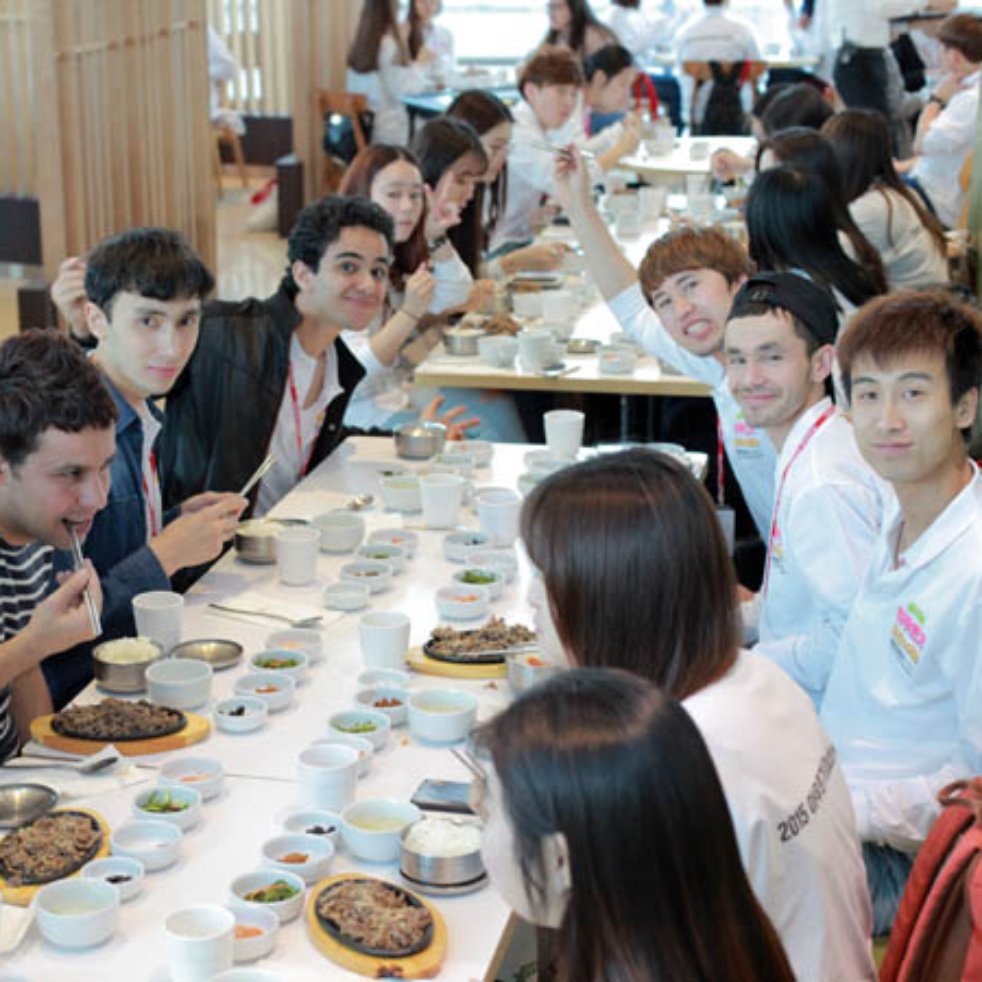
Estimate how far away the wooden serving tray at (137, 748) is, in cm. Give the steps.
Endpoints: (31, 736), (210, 735)
Actual size ≈ 28.3 cm
Size in the image = √((210 - 31)² + (736 - 735)²) = 179 px
Focal length ≈ 1610 px
Distance from the camera = focal length × actual size / size in the image = 1610 × 28.3 / 179 = 254.5 cm
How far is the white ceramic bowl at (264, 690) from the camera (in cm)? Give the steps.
Endpoints: (234, 690), (295, 690)
Actual size ≈ 10.3 cm
Size in the image = 295 - 234 = 61 px
Distance from the camera = focal length × actual size / size in the image = 1610 × 10.3 / 61 = 271.9 cm
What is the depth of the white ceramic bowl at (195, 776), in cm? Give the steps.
Endpoints: (166, 761), (224, 788)
Actual size ≈ 9.6 cm
Size in the image = √((224 - 166)² + (788 - 761)²) = 64 px
Distance from the camera = focal length × actual size / size in the image = 1610 × 9.6 / 64 = 241.5 cm
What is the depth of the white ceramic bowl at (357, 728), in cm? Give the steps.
Endpoints: (331, 717), (391, 738)
Actual size ≈ 10.3 cm
Size in the image = √((391 - 331)² + (738 - 717)²) = 64 px
Distance from the camera = focal length × actual size / size in the image = 1610 × 10.3 / 64 = 259.1 cm
